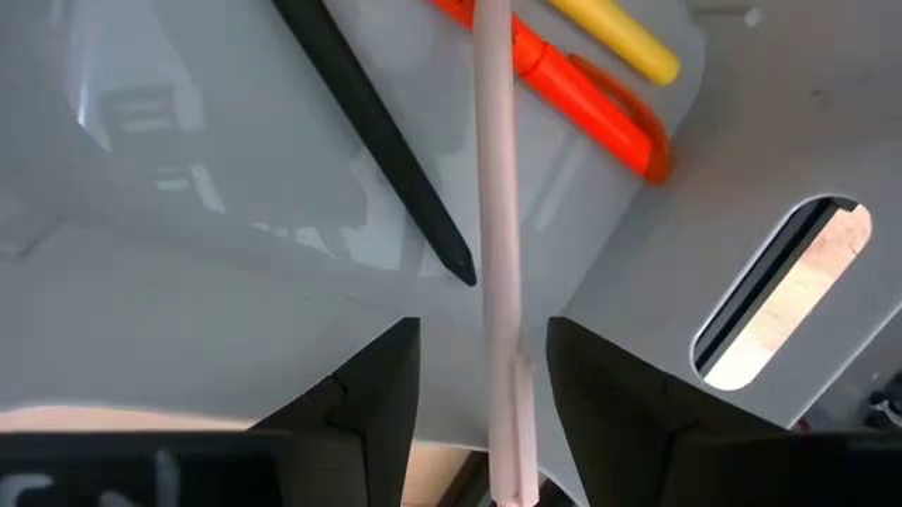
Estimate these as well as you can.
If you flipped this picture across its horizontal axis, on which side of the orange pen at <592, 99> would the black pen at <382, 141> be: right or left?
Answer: left
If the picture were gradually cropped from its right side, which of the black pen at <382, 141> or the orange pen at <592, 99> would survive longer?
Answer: the black pen
